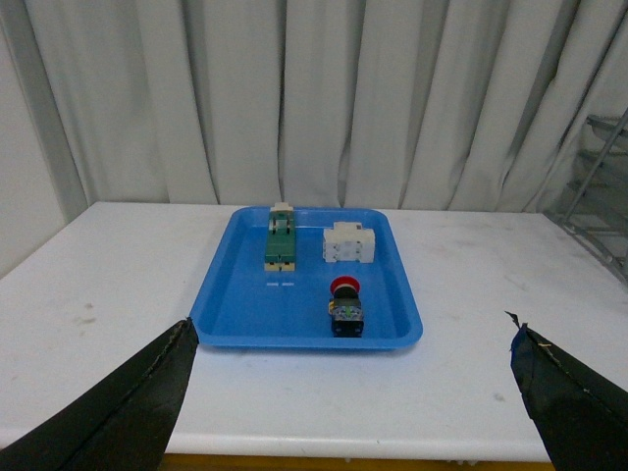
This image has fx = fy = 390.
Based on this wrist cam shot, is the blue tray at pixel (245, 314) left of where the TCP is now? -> yes
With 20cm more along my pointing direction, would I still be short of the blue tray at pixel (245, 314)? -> yes
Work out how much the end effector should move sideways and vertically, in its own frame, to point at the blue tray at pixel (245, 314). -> left by 9.4cm; down by 26.0cm
